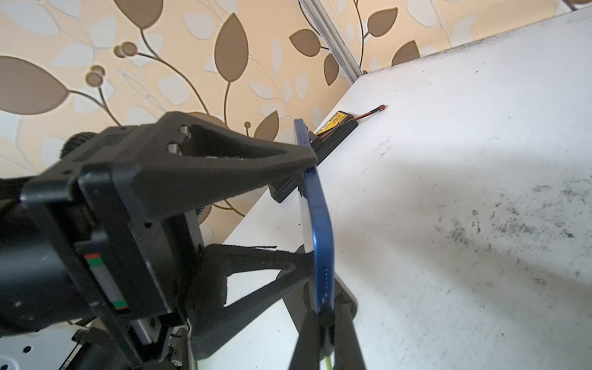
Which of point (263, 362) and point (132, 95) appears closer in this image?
point (263, 362)

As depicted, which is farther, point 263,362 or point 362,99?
point 362,99

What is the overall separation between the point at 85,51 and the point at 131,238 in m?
0.622

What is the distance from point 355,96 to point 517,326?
1.964ft

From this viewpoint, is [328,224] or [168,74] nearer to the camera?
[328,224]

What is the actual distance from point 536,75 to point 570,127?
0.364 feet

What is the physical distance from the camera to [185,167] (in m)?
0.104

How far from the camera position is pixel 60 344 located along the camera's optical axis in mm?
326

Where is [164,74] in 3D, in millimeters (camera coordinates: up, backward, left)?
(239, -600, 298)

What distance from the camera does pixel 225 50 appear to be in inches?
25.26

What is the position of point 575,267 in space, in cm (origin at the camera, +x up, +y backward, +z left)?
(-5.7, -15.9, -20.5)

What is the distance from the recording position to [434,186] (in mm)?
293

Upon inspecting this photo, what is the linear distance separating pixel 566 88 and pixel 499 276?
0.230m

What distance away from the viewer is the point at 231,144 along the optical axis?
0.146 m

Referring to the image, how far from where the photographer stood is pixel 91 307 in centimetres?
11.8

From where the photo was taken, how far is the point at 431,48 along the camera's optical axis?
533 mm

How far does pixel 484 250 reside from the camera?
0.686 feet
